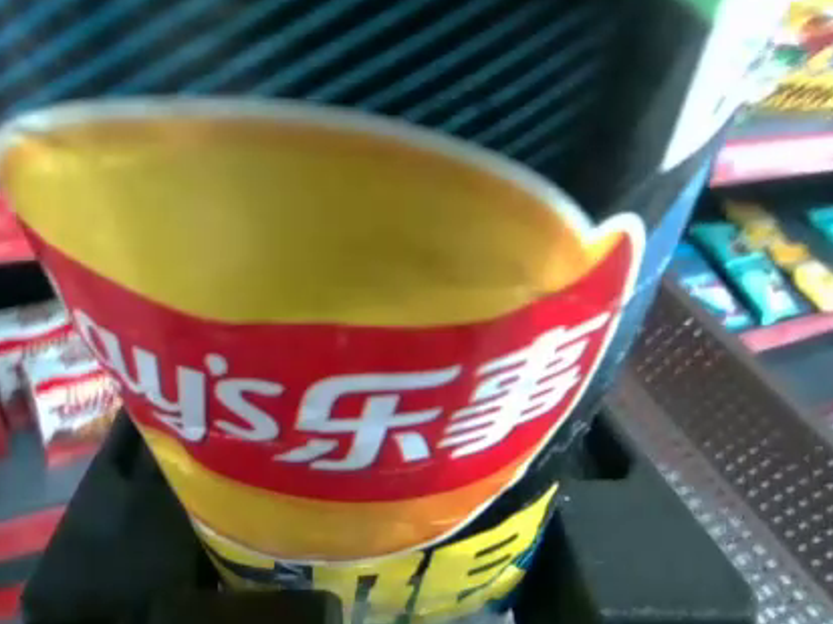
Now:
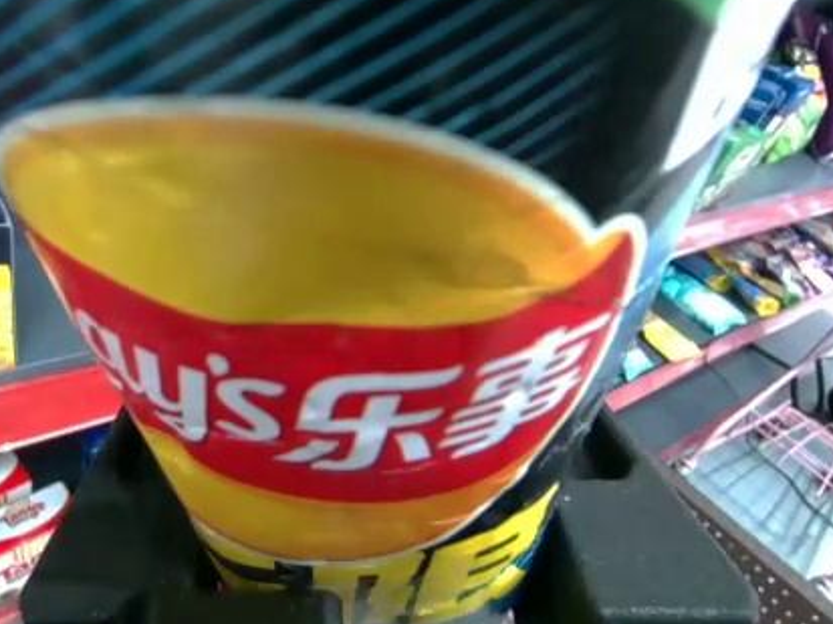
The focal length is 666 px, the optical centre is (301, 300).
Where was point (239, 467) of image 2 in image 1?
on the gripper
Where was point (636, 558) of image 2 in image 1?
on the gripper
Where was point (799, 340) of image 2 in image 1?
out of view
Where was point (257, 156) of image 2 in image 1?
moved
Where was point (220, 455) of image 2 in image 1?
on the gripper
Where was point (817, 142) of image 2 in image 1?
out of view
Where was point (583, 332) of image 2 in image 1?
on the gripper
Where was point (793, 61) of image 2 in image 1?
out of view
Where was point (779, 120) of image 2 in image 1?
out of view
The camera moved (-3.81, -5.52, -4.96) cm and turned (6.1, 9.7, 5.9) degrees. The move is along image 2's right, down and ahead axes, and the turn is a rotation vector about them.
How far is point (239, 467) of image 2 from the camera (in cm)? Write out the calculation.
Same point in image 1: it moves with the camera, so can't triangulate
Depth by eye ≈ 5.9 cm
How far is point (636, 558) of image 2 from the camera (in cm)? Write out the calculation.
Same point in image 1: it moves with the camera, so can't triangulate
Depth by eye ≈ 7.5 cm
